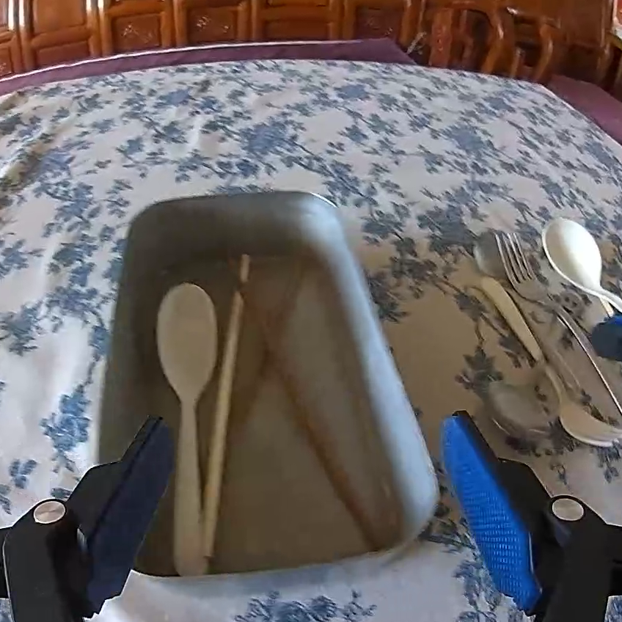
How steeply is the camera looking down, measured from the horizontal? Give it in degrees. roughly 47°
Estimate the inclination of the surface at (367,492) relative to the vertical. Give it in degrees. roughly 88°
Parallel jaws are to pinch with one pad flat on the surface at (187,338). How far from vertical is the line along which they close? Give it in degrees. roughly 20°
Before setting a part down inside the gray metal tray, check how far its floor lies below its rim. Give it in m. roughly 0.05 m
